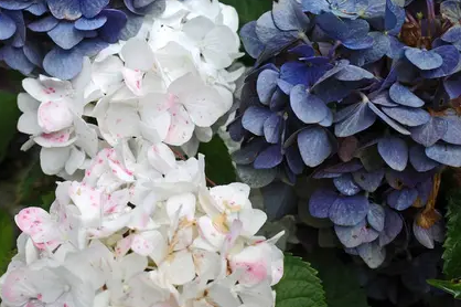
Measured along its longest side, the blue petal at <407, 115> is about 2.5 cm.
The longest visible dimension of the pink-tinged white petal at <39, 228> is 2.7 cm.
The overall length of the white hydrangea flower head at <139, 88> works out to 13.9 cm.
